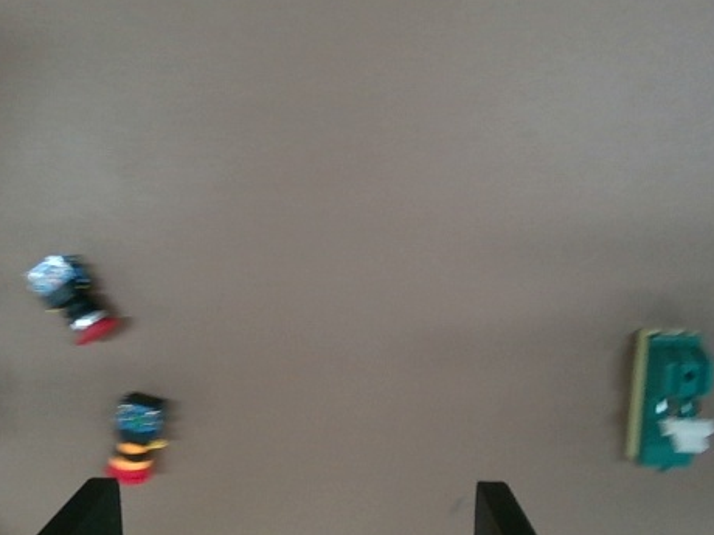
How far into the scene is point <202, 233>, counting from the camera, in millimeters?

525 mm

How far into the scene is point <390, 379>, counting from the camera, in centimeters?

54.9 cm

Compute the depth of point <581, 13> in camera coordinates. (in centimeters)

51.6 cm

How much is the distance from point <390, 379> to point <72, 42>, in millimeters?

400 mm

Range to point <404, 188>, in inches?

20.8 in

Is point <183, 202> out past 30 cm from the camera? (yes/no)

yes

